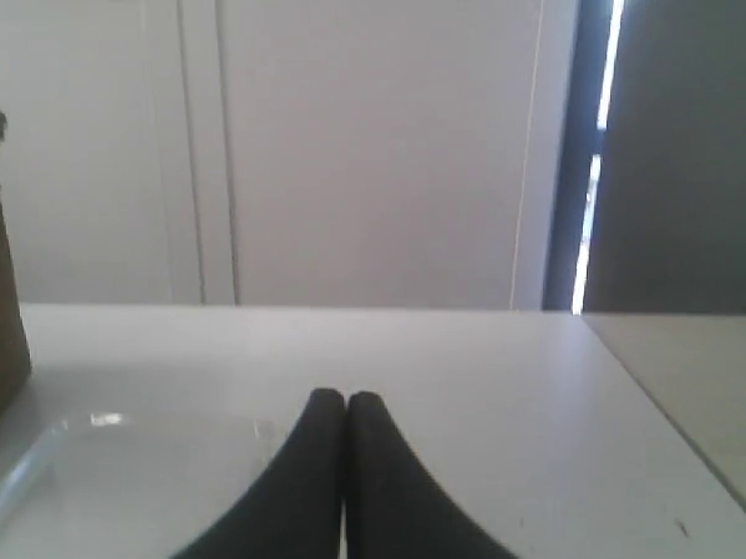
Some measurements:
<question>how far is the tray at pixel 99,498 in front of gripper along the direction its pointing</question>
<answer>Something like 10.1 inches.</answer>
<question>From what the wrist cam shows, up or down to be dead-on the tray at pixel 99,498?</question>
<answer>Camera frame says down.</answer>
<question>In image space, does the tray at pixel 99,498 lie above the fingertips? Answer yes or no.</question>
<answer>No.</answer>
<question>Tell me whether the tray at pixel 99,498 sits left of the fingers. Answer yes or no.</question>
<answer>Yes</answer>
